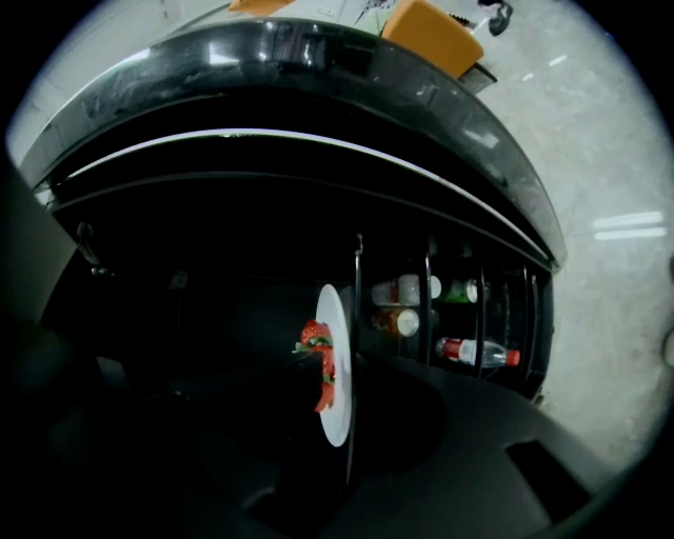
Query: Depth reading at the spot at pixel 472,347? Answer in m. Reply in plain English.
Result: I'd estimate 0.294 m.
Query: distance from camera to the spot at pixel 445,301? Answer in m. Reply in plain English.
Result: It's 0.385 m away.
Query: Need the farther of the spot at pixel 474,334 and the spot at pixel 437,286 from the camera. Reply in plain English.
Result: The more distant is the spot at pixel 474,334.
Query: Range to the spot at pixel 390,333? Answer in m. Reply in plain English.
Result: I'd say 0.315 m.
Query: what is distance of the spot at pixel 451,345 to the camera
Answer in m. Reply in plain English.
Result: 0.353 m from the camera.
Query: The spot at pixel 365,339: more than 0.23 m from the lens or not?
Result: Yes.
